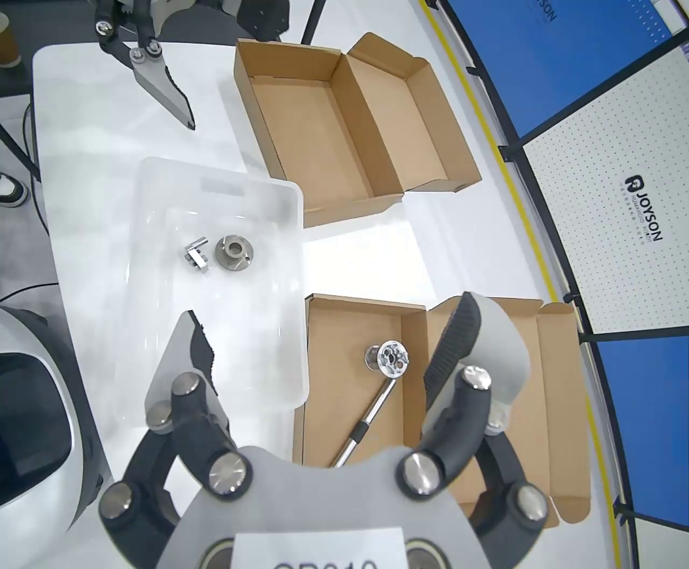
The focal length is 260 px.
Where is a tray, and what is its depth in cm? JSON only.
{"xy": [215, 178], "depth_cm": 33.7}
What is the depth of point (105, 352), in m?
0.314
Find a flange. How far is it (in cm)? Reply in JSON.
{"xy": [233, 254], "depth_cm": 39.1}
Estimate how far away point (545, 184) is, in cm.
169.1
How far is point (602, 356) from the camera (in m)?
1.663
